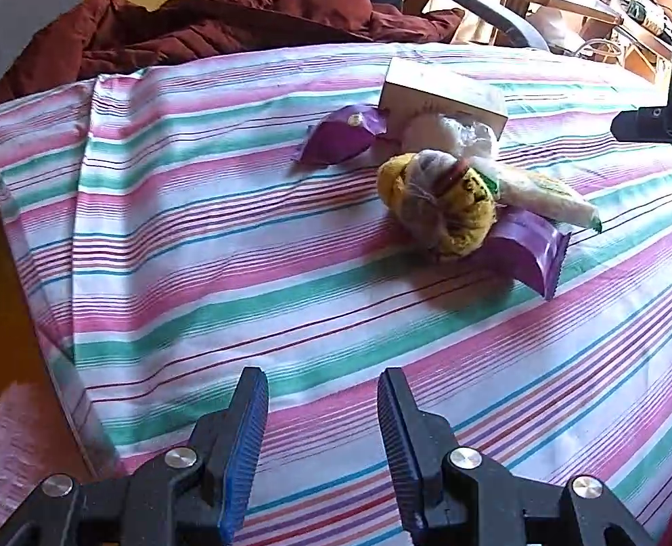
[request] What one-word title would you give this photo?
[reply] Tabletop
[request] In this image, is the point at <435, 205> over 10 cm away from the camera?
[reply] Yep.
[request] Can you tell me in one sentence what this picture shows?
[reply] A black two-fingered gripper is in front of a table with a striped cloth, where a small pile of items including purple packets, a pale box and a yellow bundle sits.
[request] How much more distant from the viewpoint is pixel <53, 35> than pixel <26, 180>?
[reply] 13.0 cm.
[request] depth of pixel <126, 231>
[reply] 24.5 cm.
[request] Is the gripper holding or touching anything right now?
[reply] No, its fingers are open and there is nothing between them.
